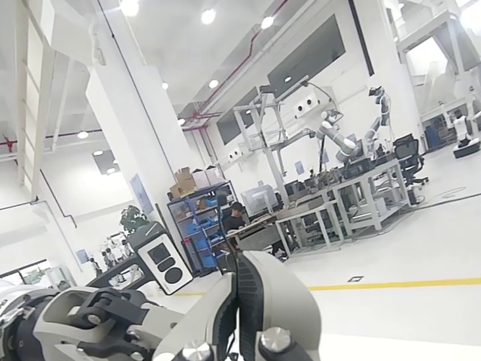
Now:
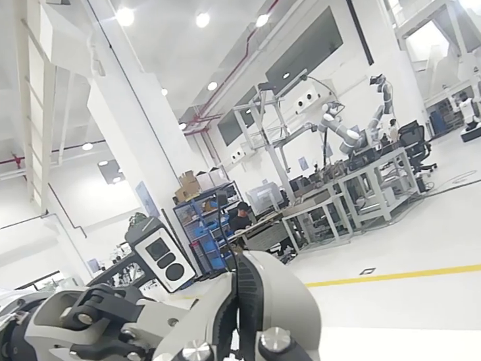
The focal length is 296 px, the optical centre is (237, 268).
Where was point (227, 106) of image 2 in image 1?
[227, 105]
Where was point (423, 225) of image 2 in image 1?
[412, 237]
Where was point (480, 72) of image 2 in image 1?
[475, 91]
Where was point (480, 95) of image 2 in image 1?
[473, 113]
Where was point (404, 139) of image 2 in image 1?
[398, 152]
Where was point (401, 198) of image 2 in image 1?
[392, 209]
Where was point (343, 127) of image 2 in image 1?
[340, 135]
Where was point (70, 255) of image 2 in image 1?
[59, 244]
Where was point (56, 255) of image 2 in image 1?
[44, 244]
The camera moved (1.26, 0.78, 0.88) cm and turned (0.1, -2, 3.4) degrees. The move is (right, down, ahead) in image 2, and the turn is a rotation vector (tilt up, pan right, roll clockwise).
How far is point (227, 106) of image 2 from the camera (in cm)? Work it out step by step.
In image 1: (227, 105)
Lens distortion: small
Without the rotation = (227, 105) rotated by (-0.1, 2, -3.4) degrees = (228, 106)
Disparity in x = 228 - 227 = 1 px, too small to triangulate
Estimated depth ~ 719.7 cm
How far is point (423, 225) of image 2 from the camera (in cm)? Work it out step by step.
In image 1: (412, 237)
Lens distortion: small
Without the rotation = (412, 237) rotated by (-0.1, 2, -3.4) degrees = (424, 226)
Disparity in x = 424 - 423 = 1 px, too small to triangulate
Estimated depth ~ 315.5 cm
